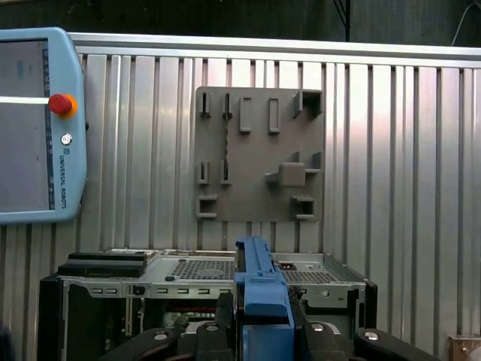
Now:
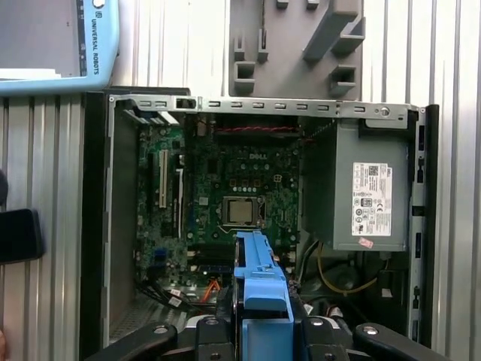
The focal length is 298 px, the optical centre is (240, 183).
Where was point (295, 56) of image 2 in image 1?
[259, 178]
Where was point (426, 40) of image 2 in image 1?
[386, 160]
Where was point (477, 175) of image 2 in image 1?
[436, 291]
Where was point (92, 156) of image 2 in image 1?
[47, 340]
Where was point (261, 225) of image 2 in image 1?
hidden
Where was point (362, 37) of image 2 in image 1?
[321, 170]
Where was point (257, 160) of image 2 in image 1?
hidden
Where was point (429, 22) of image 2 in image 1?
[389, 143]
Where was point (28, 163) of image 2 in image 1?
[1, 284]
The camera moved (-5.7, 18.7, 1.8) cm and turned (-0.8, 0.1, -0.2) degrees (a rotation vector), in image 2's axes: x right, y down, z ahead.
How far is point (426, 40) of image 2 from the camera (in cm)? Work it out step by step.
In image 1: (386, 160)
Lens distortion: small
With the camera's turn undone = (386, 160) rotated by (0.8, -0.1, 0.2) degrees = (386, 156)
Shift in y = 156 − 40 = 116 px
Pixels from centre = 156 − 183 = -27 px
Depth = (focal length × move down − pixels from centre × move ahead) ÷ shift = (298 × 18.7 − (-27) × 1.8) ÷ 116 = (5572.6 − (-48.6)) ÷ 116 = 5621.2 ÷ 116 = 48.5 cm
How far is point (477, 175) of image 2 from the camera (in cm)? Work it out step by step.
In image 1: (436, 291)
Lens distortion: small
With the camera's turn undone = (436, 291) rotated by (0.8, -0.1, 0.2) degrees = (434, 287)
Shift in y = 287 − 175 = 112 px
Pixels from centre = 287 − 183 = 104 px
Depth = (focal length × move down − pixels from centre × move ahead) ÷ shift = (298 × 18.7 − 104 × 1.8) ÷ 112 = (5572.6 − 187.2) ÷ 112 = 5385.4 ÷ 112 = 48.1 cm
